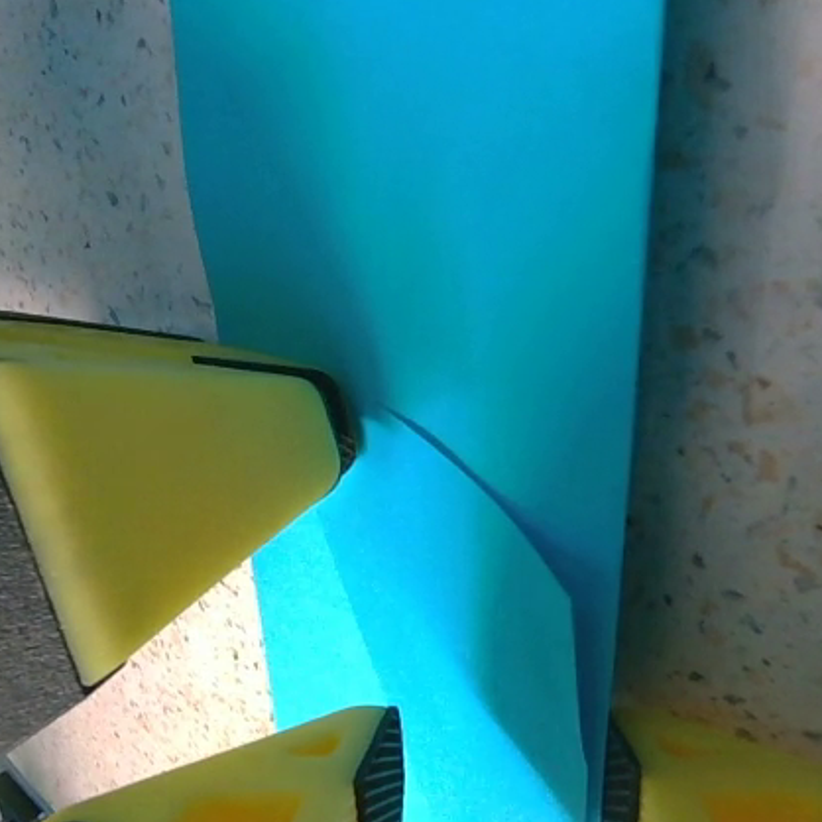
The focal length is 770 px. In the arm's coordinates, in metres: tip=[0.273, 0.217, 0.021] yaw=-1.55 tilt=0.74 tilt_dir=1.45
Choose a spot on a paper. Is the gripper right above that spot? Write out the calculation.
Paper: at (463, 628)
Going straight down, the gripper lands at: (546, 704)
Gap right in the picture ~ -0.016 m
Gap up in the picture ~ 0.004 m
Picture right, in the arm's axes = (cos(yaw), sin(yaw)) = (cos(-1.55), sin(-1.55)) = (0.021, -1.000)
Picture up, in the arm's axes = (-sin(yaw), cos(yaw)) = (1.000, 0.021)
Move = gap right * picture right + gap up * picture up = -0.016 * (0.021, -1.000) + 0.004 * (1.000, 0.021) = (0.004, 0.016) m
Target = tip + move = (0.273, 0.217) + (0.004, 0.016) = (0.277, 0.233) m
Distance to move = sqrt(0.004**2 + 0.016**2) = 0.016 m
Lined up (within 0.02 m)? 0.016 < 0.02, so yes
